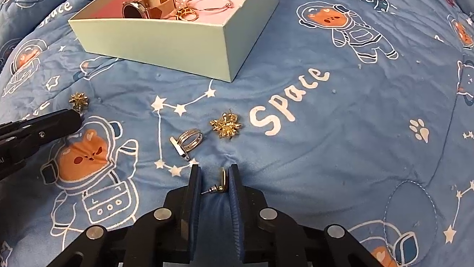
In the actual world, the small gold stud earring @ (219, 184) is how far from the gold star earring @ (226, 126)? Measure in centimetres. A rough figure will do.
Roughly 4 centimetres.

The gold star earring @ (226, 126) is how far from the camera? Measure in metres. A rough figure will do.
Roughly 0.14 metres.

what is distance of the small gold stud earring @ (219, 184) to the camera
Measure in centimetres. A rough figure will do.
Roughly 12 centimetres.

